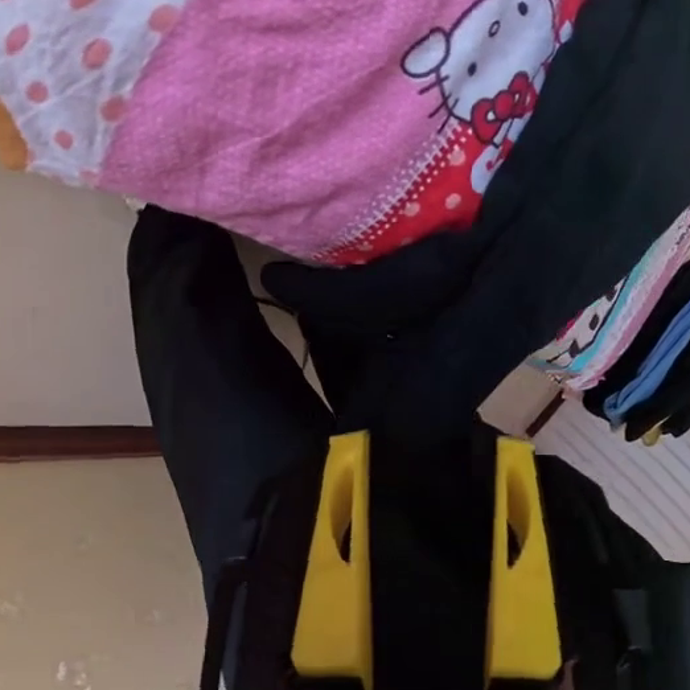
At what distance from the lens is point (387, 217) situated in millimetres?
167

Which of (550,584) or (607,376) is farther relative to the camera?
(607,376)

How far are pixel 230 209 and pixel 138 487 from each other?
790 millimetres

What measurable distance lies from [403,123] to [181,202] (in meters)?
0.099

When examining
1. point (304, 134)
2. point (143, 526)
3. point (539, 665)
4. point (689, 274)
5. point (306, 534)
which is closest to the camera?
point (539, 665)

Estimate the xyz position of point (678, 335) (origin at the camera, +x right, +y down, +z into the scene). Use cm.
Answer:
(56.2, -5.6, 47.6)

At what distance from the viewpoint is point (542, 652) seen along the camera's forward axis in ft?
0.144

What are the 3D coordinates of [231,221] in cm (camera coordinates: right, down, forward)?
(-5.5, -6.0, 17.7)

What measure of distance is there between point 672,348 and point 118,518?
1.104 metres

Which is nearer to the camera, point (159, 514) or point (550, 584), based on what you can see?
point (550, 584)

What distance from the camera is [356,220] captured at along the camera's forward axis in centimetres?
16.8

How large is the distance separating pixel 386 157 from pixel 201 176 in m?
0.071

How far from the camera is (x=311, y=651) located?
0.176ft

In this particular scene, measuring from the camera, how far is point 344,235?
0.178 meters

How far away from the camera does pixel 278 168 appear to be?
140 mm

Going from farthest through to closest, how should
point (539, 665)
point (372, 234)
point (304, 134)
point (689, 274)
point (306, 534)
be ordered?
1. point (689, 274)
2. point (372, 234)
3. point (304, 134)
4. point (306, 534)
5. point (539, 665)

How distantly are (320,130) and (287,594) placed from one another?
0.143m

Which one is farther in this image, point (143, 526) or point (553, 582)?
point (143, 526)

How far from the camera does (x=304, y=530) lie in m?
0.082

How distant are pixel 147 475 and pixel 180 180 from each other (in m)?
0.823

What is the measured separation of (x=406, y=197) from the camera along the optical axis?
158 millimetres

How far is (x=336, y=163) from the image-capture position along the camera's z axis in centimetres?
14.1

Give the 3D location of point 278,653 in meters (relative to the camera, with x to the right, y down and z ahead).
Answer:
(-0.016, 0.055, 0.053)
